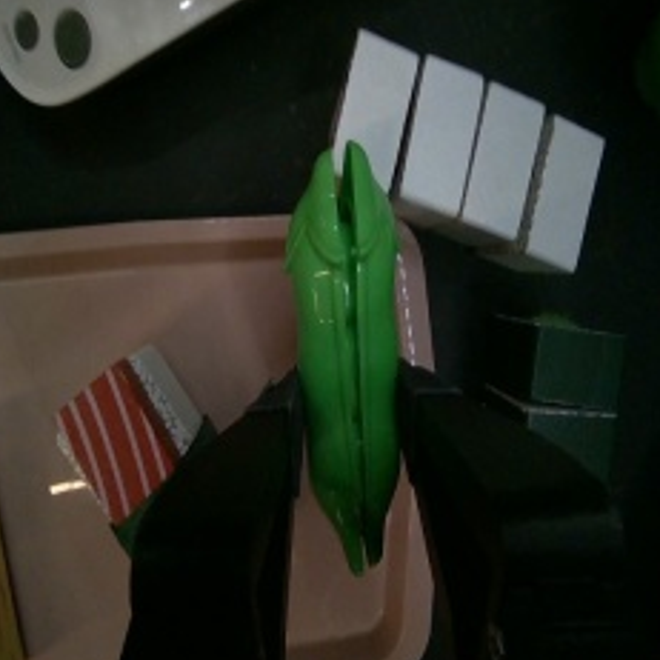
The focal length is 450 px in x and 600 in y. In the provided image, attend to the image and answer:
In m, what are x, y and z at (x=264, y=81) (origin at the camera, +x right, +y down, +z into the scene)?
(-0.027, -0.075, 0.180)

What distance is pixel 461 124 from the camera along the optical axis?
151 millimetres

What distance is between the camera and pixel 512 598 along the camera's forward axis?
71mm

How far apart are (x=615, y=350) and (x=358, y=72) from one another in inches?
4.71

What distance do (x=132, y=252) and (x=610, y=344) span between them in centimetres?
17.9

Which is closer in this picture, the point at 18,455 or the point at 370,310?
the point at 370,310

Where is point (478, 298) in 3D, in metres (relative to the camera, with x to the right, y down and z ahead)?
(0.064, -0.010, 0.194)

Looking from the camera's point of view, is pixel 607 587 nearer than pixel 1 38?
Yes

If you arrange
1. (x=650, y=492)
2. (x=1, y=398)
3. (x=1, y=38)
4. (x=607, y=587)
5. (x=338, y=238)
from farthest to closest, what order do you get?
1. (x=650, y=492)
2. (x=1, y=398)
3. (x=1, y=38)
4. (x=338, y=238)
5. (x=607, y=587)

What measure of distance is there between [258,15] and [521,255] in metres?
0.124

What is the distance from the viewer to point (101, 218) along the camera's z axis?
175mm

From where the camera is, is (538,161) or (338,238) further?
(538,161)

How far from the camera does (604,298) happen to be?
0.201 meters

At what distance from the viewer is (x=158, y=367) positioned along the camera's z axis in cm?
17.1

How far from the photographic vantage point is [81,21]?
0.474ft

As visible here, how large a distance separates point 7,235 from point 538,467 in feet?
0.585

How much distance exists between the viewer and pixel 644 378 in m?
0.205

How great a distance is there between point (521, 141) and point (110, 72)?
139 millimetres

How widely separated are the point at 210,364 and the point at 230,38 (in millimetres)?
98

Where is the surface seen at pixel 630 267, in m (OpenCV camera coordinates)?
(0.136, -0.021, 0.202)

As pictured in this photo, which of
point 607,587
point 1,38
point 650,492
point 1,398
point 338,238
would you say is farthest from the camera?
point 650,492

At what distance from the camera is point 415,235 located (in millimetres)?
190

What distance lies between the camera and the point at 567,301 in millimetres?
199
